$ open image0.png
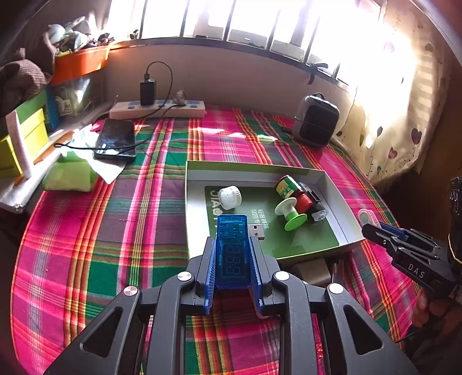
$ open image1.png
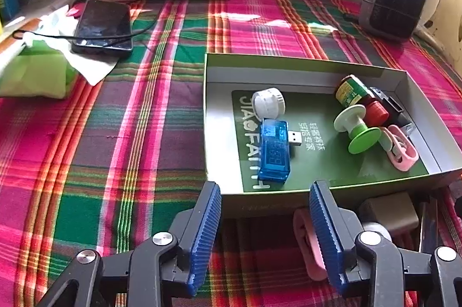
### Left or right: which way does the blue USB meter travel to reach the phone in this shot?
left

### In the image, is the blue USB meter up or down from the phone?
down

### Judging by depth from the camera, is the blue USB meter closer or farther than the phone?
closer

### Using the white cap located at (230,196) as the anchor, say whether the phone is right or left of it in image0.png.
left

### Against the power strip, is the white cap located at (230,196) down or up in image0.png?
down

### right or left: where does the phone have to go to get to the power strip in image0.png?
right

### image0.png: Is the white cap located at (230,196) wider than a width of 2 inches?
No.

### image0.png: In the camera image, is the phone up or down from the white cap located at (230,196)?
up

